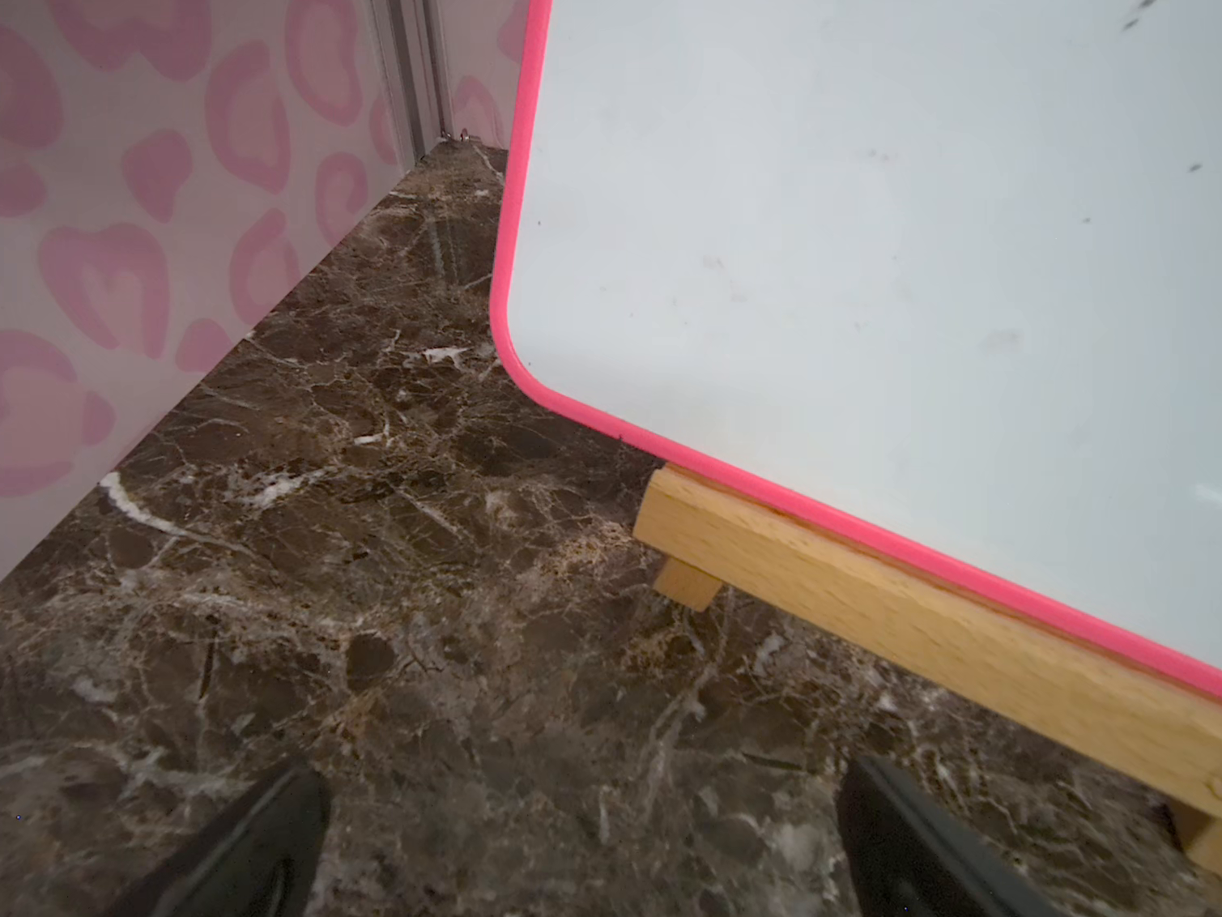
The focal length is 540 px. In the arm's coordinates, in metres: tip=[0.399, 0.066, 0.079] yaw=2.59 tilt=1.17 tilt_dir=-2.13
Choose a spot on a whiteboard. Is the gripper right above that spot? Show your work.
Whiteboard: pixel (943, 259)
Going straight down, the gripper lands at: (576, 848)
Gap right in the picture ≈ 0.076 m
Gap up in the picture ≈ 0.086 m
Picture right, in the arm's axes = (cos(yaw), sin(yaw)) = (cos(2.59), sin(2.59)) = (-0.852, 0.524)
Picture up, in the arm's axes = (-sin(yaw), cos(yaw)) = (-0.524, -0.852)
Move = gap right × picture right + gap up × picture up = 0.076 × (-0.852, 0.524) + 0.086 × (-0.524, -0.852) = (-0.110, -0.033) m
New position = tip + move = (0.399, 0.066) + (-0.110, -0.033) = (0.289, 0.033) m
Length of the move = √((-0.110)² + (-0.033)²) = 0.115 m
Lined up (within 0.02 m)? 0.115 ≥ 0.02, so no
